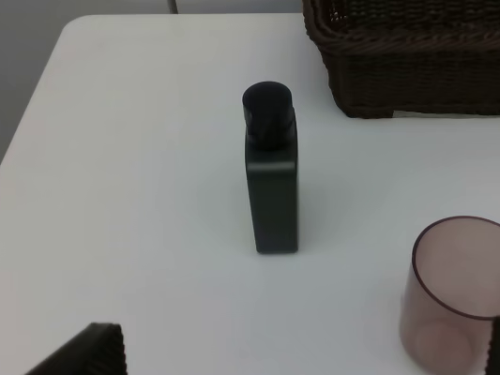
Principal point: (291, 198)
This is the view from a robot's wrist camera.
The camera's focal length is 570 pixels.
Q: What move, in cm along the camera axes (x right, y down, z forward), would bring the gripper's fingertips exactly to the mauve cup?
A: [11.0, 1.6, 22.8]
